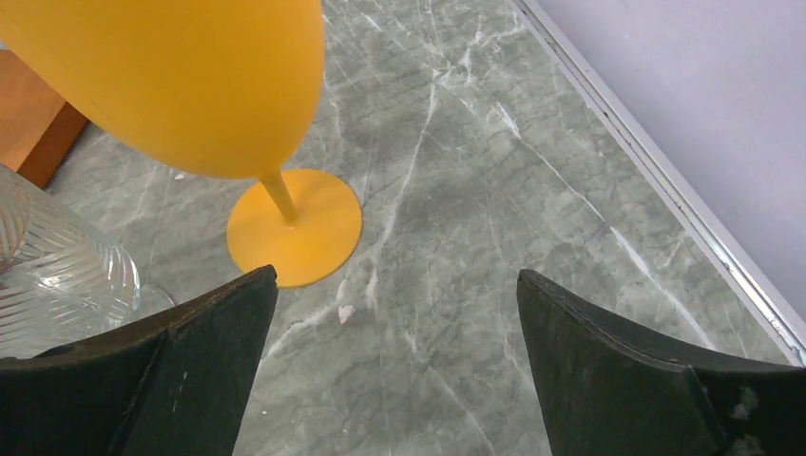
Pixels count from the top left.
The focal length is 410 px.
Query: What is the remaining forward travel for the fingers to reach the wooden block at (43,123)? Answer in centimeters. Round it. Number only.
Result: 12
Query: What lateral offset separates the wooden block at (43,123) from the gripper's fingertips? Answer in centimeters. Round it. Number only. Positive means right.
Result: -21
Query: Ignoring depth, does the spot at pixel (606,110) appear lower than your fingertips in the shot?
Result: no
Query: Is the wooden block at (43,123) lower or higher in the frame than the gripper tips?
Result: higher
